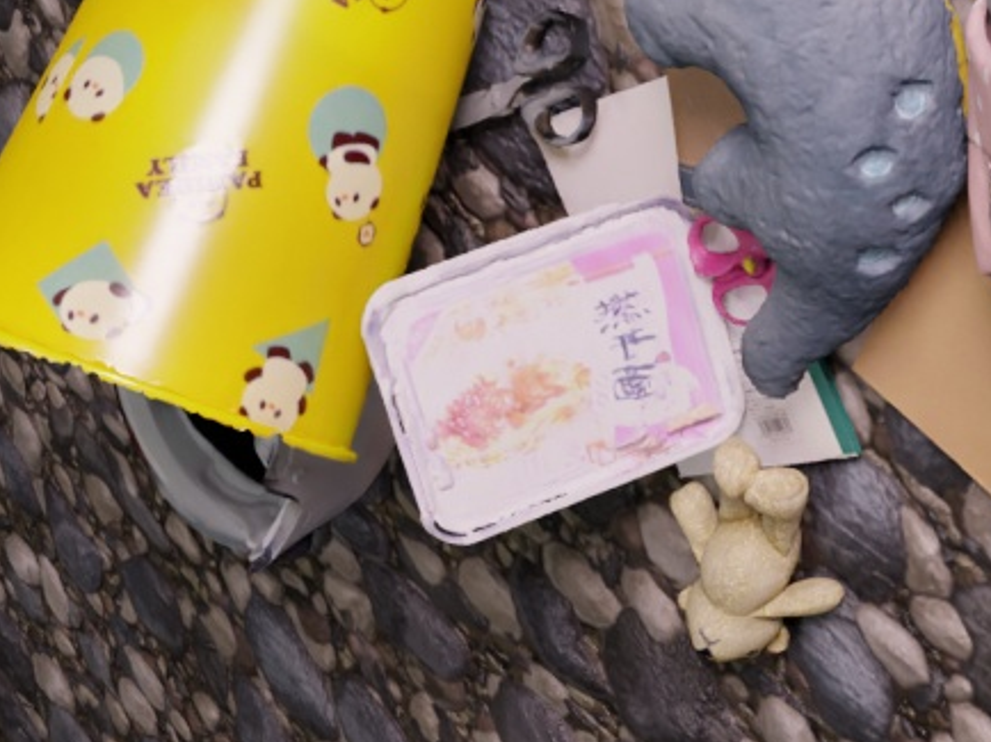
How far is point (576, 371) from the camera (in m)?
1.017
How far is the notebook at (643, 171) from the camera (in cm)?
107.6
